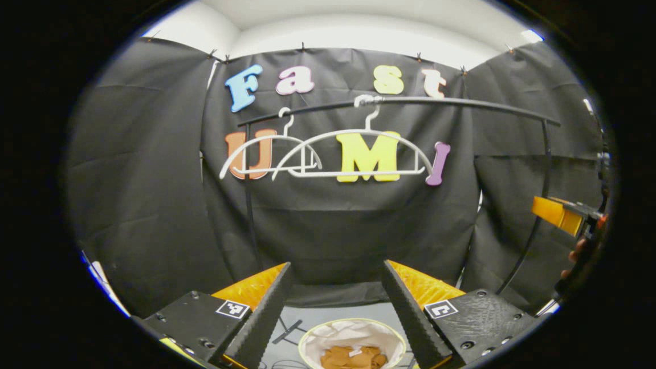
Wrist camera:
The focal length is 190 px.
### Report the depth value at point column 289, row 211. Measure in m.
It's 0.869 m away.

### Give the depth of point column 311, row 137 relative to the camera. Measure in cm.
Roughly 83.5 cm.

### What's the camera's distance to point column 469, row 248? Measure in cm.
That's 85.8 cm.

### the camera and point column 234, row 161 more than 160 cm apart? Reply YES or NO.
NO

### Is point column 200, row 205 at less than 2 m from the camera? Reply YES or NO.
YES

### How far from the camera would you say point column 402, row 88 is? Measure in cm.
That's 75.7 cm.

